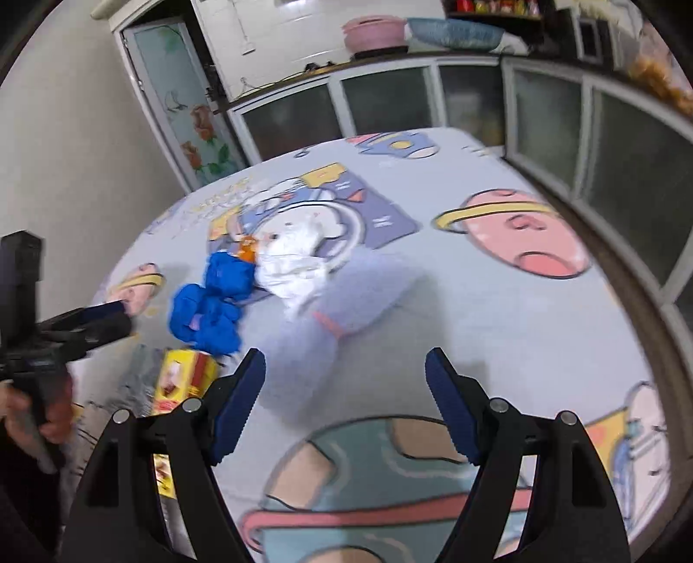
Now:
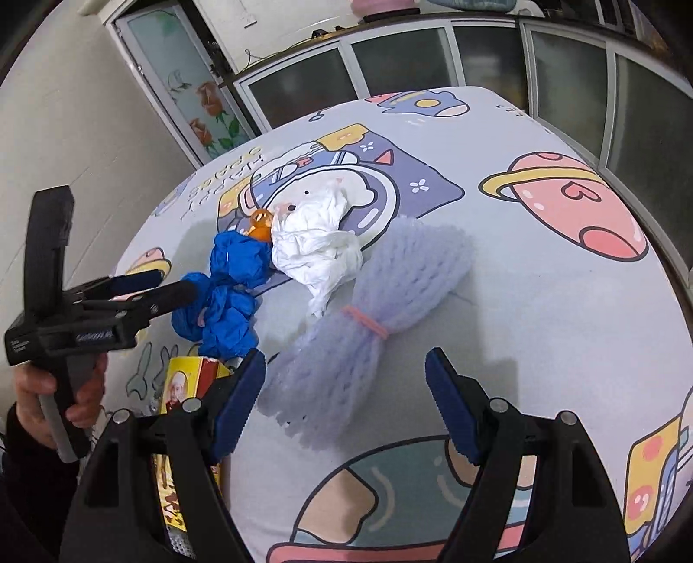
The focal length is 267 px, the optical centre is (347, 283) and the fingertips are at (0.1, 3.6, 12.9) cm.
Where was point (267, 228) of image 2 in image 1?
[252, 252]
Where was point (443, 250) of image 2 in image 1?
[394, 273]
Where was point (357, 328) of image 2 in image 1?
[322, 332]
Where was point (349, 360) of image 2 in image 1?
[313, 357]
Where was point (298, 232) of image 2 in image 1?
[278, 256]
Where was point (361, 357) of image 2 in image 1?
[323, 354]
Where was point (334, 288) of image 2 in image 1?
[305, 302]
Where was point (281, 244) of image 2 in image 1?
[264, 264]
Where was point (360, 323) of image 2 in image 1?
[324, 328]
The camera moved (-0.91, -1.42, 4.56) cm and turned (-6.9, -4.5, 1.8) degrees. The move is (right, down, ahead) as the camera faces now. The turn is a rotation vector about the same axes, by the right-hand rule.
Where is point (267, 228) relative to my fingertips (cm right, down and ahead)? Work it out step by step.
Match in image 1: (252, 252)
Lens distortion: small
Without the rotation = (252, 252) rotated by (6.9, 4.5, -1.8) degrees = (272, 223)
Disparity in x = 272 - 267 = 5 px, too small to triangulate
Depth ≈ 24.7 cm
Right of the camera ≈ -7.8 cm
Down from the camera ≈ -5.3 cm
From the fingertips = (right, down, depth) - fingertips = (-7.8, -5.3, 24.7) - (0.1, 3.6, 12.9) = (-7.9, -8.9, 11.8) cm
If I closed now, would that point be between the fingertips? no
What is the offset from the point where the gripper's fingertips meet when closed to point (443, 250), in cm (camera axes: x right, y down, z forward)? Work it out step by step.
Match in image 1: (394, 273)
Lens distortion: too large to triangulate
Depth ≈ 16.8 cm
Right of the camera ≈ 6.3 cm
Down from the camera ≈ -2.2 cm
From the fingertips = (right, down, depth) - fingertips = (6.3, -2.2, 16.8) - (0.1, 3.6, 12.9) = (6.2, -5.8, 3.9) cm
If I closed now, would that point be between the fingertips? no
